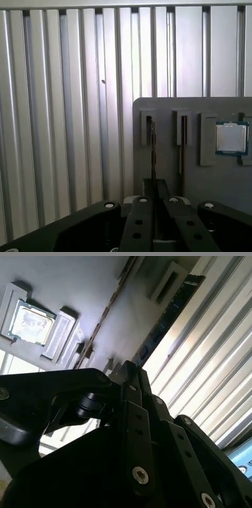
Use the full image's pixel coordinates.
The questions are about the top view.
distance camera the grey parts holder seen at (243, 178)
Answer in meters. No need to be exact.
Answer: Estimated at 0.23m.
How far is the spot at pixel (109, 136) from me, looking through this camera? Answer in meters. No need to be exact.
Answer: The camera is 0.24m from the spot at pixel (109, 136).
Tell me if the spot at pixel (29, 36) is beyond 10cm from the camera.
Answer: yes
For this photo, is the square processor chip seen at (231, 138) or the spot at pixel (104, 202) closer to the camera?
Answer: Pretty sure it's the spot at pixel (104, 202).
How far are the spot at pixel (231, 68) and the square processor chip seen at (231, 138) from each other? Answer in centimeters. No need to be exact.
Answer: The distance is about 8cm.
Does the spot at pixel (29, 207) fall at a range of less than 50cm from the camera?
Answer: yes
